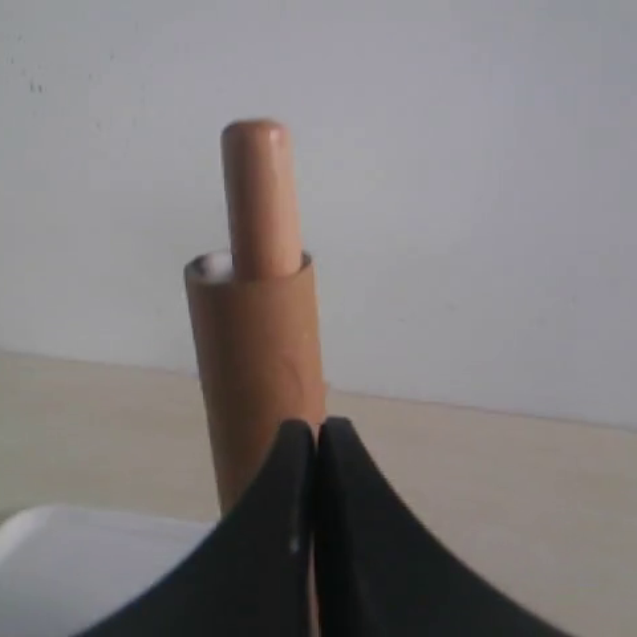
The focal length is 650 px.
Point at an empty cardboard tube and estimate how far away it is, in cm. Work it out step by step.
Location: (258, 385)
Opposite edges: (202, 385), (322, 368)
Size in the image = √((322 − 202)² + (385 − 368)²) = 121 px
Real size ≈ 4.5 cm
Distance = focal length × real size / size in the image = 650 × 4.5 / 121 = 24.2 cm
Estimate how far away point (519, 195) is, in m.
0.55
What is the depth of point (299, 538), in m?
0.08
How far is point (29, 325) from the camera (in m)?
0.80
